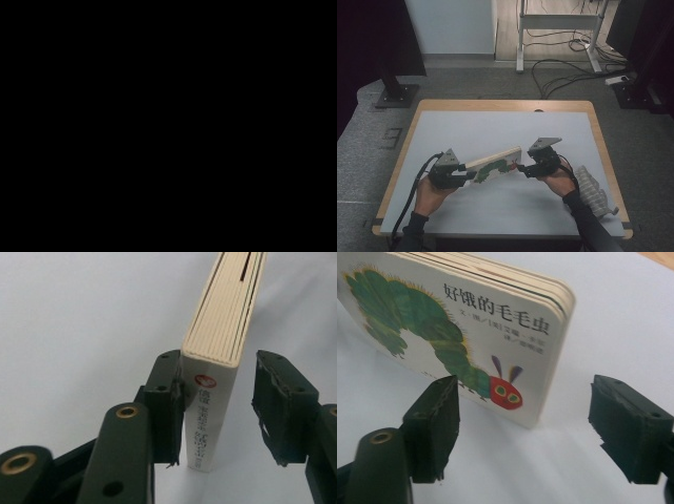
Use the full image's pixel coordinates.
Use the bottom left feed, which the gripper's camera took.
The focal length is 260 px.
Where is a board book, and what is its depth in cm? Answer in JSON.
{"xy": [231, 305], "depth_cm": 9.2}
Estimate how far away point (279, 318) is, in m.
0.26
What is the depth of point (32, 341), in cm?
22.7
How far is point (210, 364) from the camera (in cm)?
8.3
